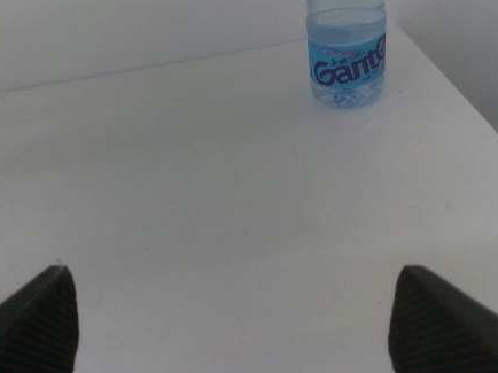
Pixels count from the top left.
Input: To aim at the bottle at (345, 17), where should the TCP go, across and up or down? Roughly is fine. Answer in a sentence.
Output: Adjust 10 cm to the right and 4 cm up.
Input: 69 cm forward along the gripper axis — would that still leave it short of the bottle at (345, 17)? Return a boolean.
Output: false
